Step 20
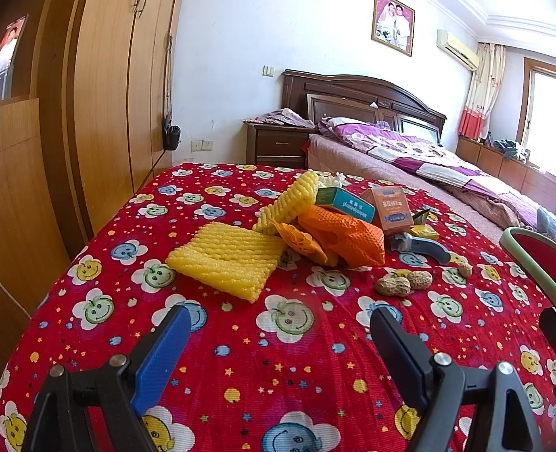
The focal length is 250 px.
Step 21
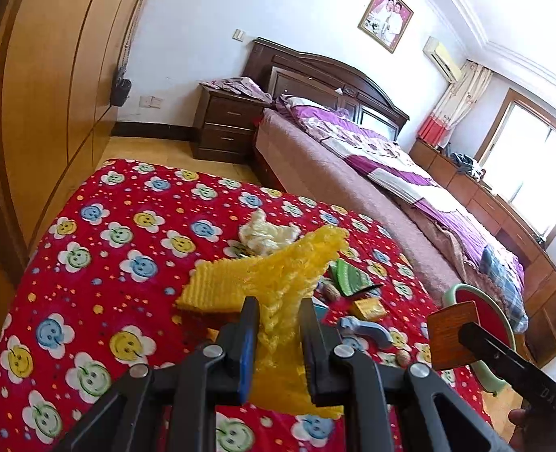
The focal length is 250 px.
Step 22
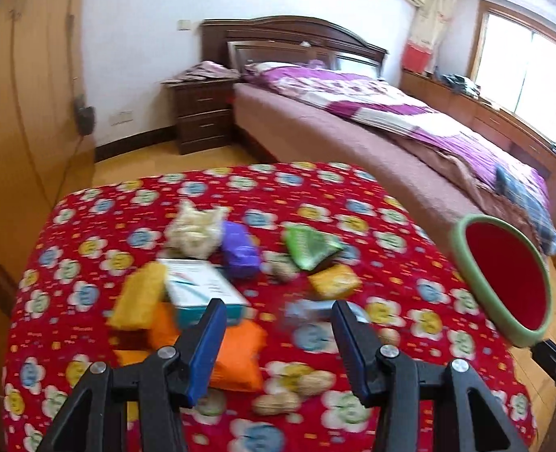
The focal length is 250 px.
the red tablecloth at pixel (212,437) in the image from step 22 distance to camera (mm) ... 123
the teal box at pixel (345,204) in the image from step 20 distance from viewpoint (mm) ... 214
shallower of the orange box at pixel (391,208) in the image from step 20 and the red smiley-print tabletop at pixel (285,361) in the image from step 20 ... red smiley-print tabletop
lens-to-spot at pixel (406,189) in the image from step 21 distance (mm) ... 1029
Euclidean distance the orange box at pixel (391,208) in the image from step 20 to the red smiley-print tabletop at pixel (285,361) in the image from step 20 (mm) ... 186
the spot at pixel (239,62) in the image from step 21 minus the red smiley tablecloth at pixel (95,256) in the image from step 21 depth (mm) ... 1399
